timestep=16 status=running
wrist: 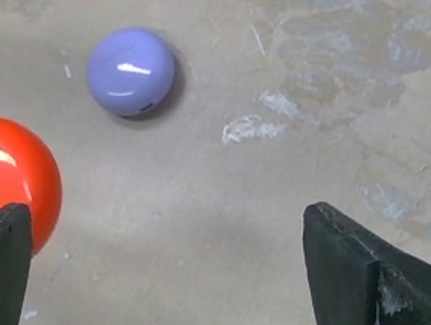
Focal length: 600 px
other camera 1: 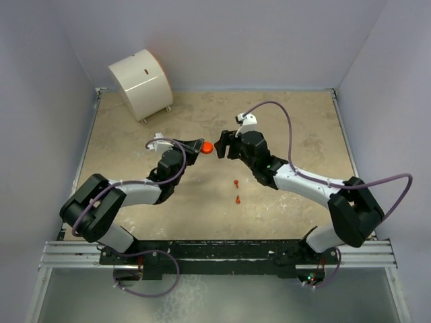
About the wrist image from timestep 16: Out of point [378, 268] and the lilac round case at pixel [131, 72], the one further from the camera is the lilac round case at pixel [131, 72].
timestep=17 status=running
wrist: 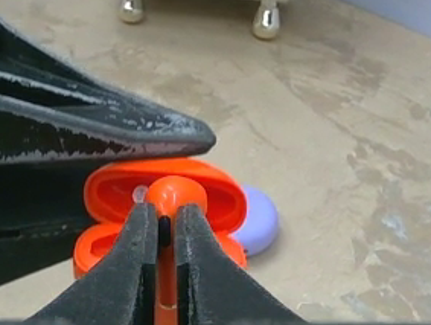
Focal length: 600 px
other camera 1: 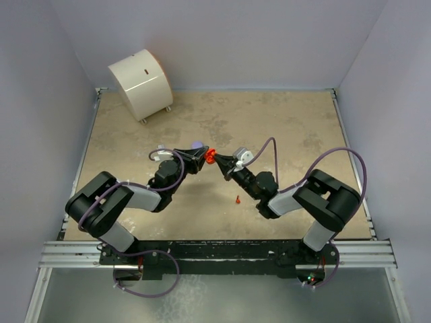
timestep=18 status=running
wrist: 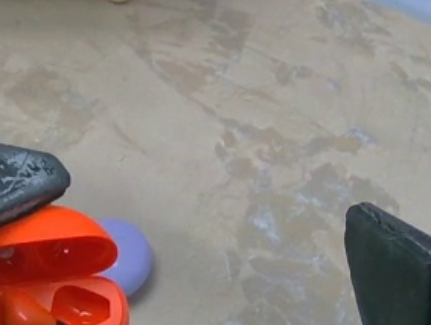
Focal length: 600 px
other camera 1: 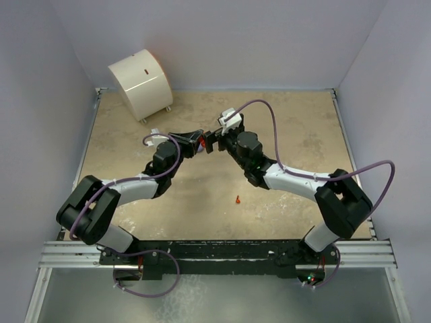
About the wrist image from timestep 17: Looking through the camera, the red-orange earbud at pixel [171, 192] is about 158 mm away.
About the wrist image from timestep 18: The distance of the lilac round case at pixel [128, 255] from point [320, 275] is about 118 mm.
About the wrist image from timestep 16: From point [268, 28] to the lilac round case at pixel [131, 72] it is 78 mm.
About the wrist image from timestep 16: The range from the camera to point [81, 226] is 322 mm.
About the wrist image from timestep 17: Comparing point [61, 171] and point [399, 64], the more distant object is point [399, 64].
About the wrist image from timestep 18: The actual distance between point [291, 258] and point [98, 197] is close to 129 mm.
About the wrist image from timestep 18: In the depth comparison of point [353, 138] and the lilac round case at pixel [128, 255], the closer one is the lilac round case at pixel [128, 255].
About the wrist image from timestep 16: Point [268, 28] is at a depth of 328 mm.
